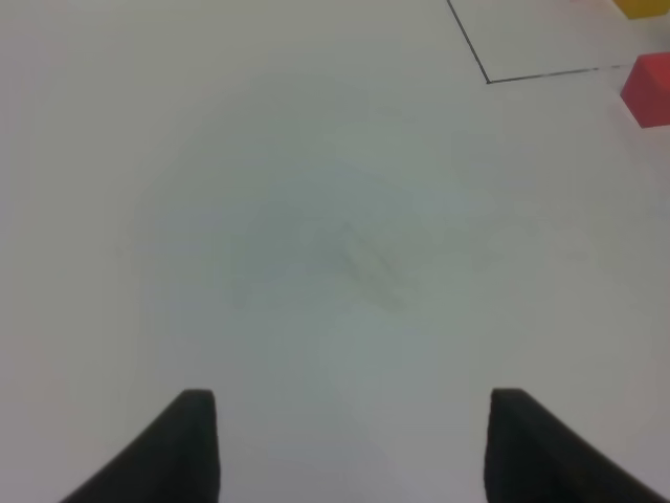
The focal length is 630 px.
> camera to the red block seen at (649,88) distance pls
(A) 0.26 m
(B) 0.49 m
B
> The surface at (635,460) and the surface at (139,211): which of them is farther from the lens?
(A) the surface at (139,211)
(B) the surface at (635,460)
A
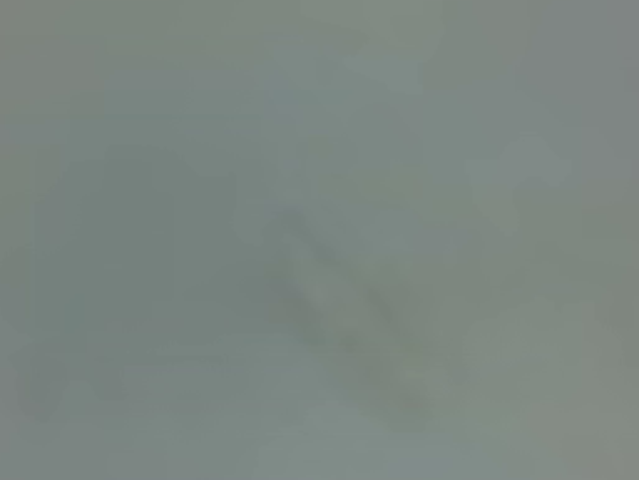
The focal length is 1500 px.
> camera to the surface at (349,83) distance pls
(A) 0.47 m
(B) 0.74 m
A
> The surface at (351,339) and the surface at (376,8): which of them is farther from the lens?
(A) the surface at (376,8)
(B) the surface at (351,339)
A
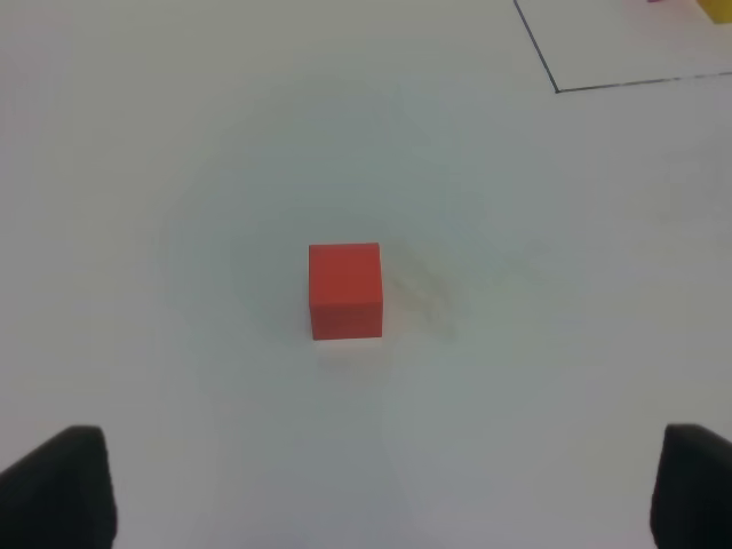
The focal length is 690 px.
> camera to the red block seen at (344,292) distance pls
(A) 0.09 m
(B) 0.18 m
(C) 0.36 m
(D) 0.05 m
C
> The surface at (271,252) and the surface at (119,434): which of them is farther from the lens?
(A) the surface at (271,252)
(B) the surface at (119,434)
A
